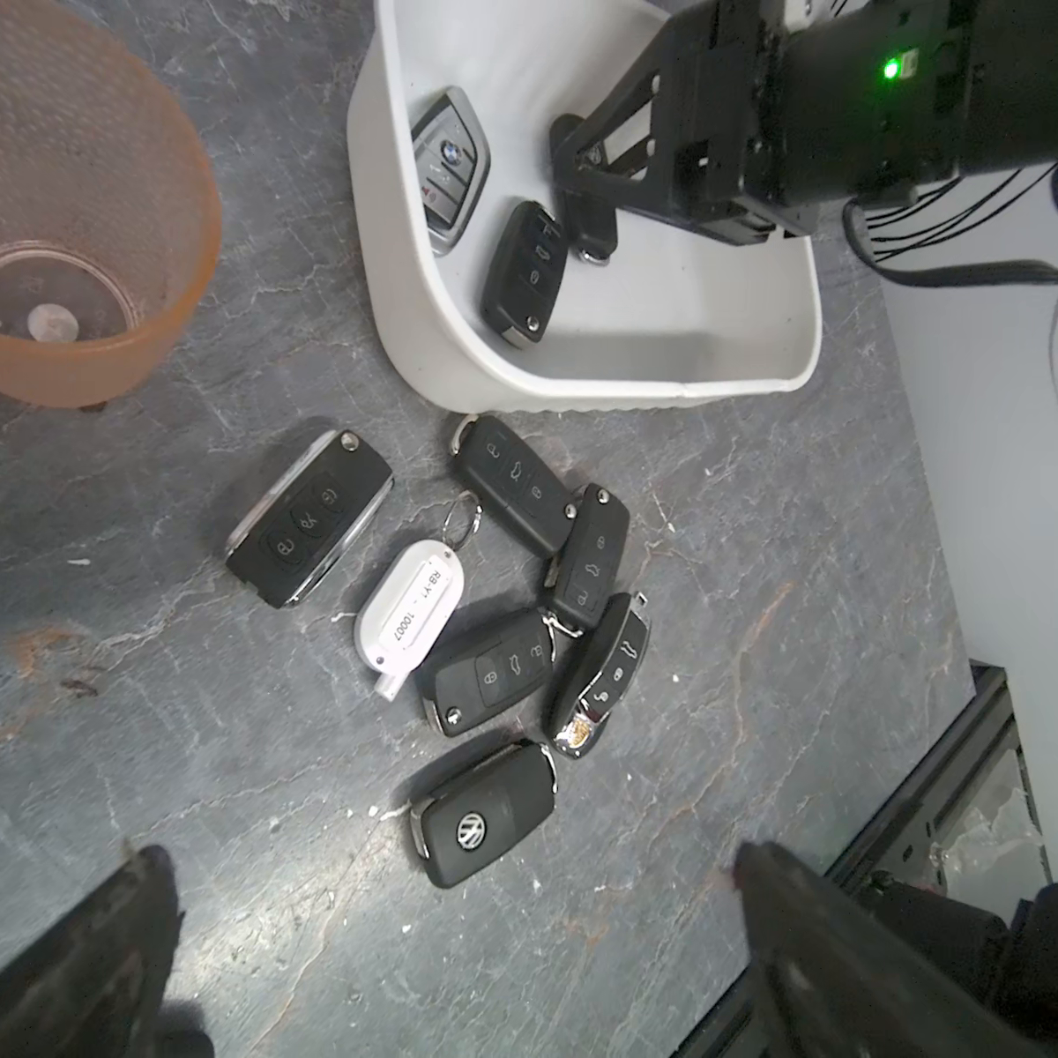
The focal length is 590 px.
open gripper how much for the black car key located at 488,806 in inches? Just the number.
1.4
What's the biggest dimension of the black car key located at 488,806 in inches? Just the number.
2.6
